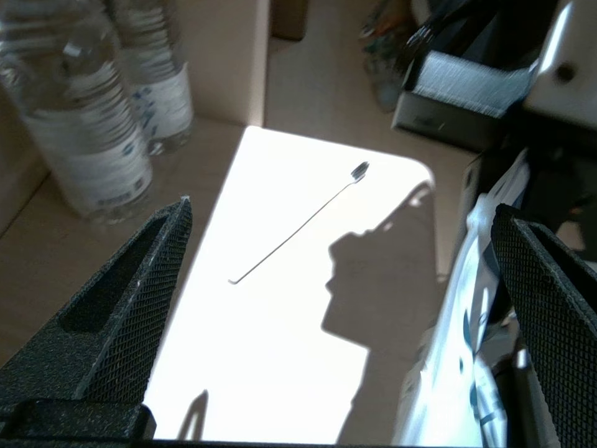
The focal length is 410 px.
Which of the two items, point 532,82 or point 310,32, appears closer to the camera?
point 532,82

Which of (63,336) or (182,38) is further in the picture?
(182,38)

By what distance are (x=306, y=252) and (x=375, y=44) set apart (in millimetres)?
1829

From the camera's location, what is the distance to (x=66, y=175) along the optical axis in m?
0.295

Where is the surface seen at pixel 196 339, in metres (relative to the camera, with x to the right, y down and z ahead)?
(-0.072, 0.082, 0.286)

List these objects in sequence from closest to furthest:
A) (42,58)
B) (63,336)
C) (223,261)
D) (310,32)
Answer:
1. (63,336)
2. (42,58)
3. (223,261)
4. (310,32)

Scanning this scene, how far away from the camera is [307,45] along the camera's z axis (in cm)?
195.3

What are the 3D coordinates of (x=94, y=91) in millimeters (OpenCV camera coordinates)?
(-126, -82, 253)

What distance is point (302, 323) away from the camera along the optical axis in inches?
11.92

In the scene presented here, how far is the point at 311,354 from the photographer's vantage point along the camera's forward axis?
11.37 inches

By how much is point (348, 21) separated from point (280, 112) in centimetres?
86.5

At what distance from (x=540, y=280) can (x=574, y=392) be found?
0.081ft

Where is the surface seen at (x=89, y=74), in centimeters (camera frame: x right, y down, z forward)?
(-12.6, -9.0, 24.6)

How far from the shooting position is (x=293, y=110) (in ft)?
5.430

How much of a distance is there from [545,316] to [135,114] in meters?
0.292

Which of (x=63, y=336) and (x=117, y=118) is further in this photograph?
(x=117, y=118)

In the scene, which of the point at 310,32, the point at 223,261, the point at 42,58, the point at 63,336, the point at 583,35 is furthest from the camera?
the point at 310,32

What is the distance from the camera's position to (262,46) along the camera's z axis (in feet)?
1.164

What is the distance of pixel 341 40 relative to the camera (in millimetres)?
2010

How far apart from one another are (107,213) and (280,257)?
0.144 metres

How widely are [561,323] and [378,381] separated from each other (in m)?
0.220

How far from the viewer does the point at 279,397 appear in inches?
10.53

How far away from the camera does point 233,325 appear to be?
0.972 feet
